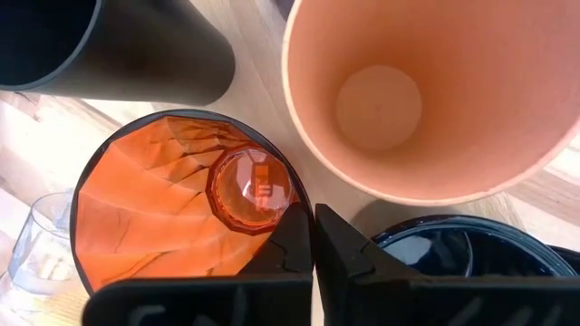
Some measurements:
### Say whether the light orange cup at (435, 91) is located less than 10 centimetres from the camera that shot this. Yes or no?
No.

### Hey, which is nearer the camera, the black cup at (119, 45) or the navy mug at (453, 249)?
The black cup, by the look of it.

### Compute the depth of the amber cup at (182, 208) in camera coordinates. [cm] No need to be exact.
13 centimetres from the camera.

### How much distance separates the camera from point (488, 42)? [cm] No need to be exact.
I'd say 10 centimetres.

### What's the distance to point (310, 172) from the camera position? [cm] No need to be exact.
Its depth is about 22 centimetres.

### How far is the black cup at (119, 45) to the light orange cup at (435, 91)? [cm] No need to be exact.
About 16 centimetres, straight-line.

